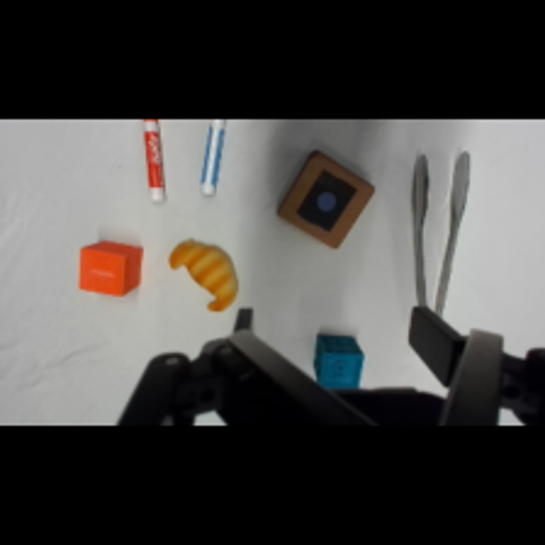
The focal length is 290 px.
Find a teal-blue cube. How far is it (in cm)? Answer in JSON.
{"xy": [339, 361], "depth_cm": 39.8}
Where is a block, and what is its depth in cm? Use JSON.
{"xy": [115, 268], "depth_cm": 36.6}
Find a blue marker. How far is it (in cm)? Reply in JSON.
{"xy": [210, 173], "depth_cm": 37.1}
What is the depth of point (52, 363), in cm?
45.5
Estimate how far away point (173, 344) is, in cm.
44.9
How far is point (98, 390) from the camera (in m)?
0.468
